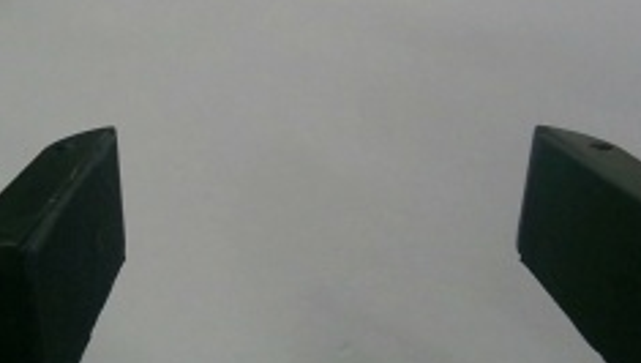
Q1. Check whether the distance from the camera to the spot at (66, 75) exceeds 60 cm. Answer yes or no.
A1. No

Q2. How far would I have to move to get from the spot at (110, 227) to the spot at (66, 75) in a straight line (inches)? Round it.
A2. 7 in

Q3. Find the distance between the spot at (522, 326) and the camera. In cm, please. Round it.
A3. 17 cm

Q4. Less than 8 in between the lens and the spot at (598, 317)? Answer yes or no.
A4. Yes

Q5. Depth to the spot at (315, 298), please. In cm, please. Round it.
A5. 18 cm

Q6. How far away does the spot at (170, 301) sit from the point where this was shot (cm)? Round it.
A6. 19 cm

